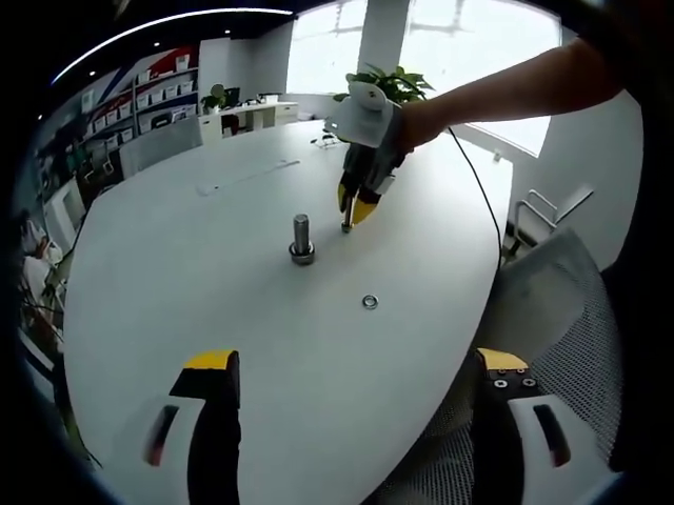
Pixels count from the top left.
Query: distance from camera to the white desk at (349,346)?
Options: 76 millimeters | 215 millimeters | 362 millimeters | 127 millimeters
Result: 215 millimeters
